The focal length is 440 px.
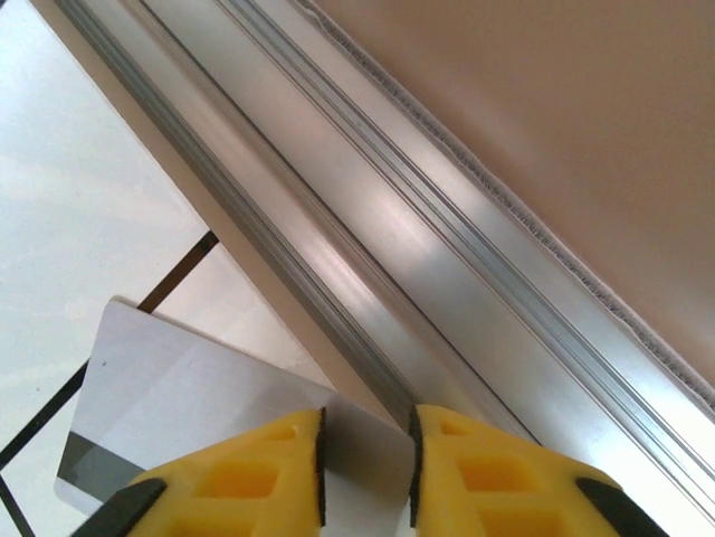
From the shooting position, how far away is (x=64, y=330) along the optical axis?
115mm

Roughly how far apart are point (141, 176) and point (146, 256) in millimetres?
20

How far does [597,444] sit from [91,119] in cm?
15.6

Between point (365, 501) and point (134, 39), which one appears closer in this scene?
point (365, 501)

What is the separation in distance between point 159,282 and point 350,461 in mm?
62

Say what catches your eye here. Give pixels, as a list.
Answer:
- rail (335, 224)

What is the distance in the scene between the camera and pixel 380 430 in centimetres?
9.1

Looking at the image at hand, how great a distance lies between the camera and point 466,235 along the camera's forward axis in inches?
4.79

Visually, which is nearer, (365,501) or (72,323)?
(365,501)

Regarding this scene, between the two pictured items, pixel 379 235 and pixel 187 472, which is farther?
pixel 379 235

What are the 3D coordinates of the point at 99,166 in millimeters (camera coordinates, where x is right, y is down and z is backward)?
(-67, -28, -113)

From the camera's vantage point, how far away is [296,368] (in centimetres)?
9.7

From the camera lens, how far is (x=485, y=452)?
0.071 meters

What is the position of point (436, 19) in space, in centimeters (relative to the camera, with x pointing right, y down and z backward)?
(2.3, -7.5, -12.9)

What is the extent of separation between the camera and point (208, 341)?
0.103 metres

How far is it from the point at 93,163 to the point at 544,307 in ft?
0.407

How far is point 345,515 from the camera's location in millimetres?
92

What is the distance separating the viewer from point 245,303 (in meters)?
0.100
